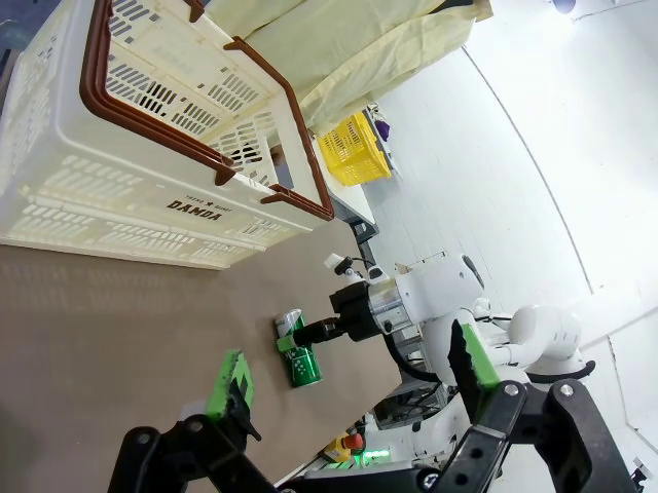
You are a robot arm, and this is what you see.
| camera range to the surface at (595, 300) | 3.52 m |
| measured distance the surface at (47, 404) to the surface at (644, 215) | 5.01 m |
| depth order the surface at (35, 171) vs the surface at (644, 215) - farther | the surface at (644, 215) |
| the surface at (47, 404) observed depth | 0.24 m |
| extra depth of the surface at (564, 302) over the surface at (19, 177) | 3.49 m |
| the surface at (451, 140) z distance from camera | 4.36 m |
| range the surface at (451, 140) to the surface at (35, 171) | 4.70 m |
